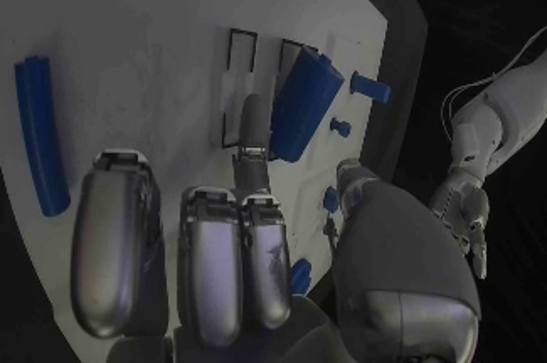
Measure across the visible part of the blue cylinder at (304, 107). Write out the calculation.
True size ≈ 3.2 cm
Opposite edges: (277, 94), (322, 117)
Size in pixels = √((322 − 277)² + (117 − 94)²) = 51 px
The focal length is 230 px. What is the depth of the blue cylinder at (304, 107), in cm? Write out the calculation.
Distance = focal length × true size / size in pixels = 230 × 3.2 / 51 = 14.4 cm
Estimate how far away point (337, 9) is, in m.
0.197
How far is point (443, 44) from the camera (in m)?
1.091
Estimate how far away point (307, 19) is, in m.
0.171
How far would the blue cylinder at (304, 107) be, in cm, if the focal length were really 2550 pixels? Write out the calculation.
Distance = focal length × true size / size in pixels = 2550 × 3.2 / 51 = 160.0 cm
